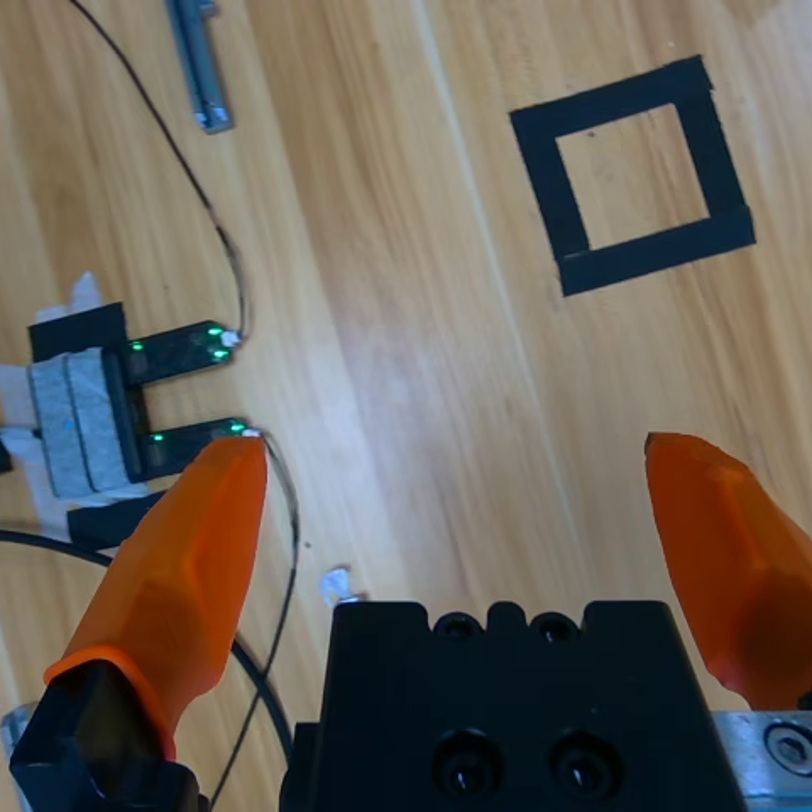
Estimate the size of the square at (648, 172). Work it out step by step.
Actual size ≈ 10.1 cm
Opposite edges: (539, 206), (727, 149)
Apparent size = √((727 - 539)² + (206 - 149)²) = 196 px
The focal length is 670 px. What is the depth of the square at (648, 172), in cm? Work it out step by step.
Distance = focal length · actual size / apparent size = 670 · 10.1 / 196 = 34.5 cm
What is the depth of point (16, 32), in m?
0.364
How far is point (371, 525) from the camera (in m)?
0.352
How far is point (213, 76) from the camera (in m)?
0.345
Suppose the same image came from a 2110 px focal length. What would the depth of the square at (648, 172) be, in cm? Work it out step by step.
Distance = focal length · actual size / apparent size = 2110 · 10.1 / 196 = 108.7 cm
